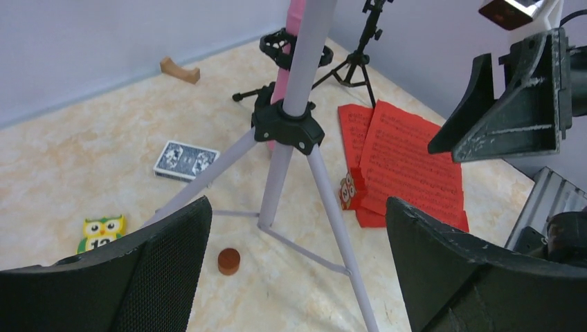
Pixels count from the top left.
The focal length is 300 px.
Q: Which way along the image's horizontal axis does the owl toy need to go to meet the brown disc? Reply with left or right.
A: right
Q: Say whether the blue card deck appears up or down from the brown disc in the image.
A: up
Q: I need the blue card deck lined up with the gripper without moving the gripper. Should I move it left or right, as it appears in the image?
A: right
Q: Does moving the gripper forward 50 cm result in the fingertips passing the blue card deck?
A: yes
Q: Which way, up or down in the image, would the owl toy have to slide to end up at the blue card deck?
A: up
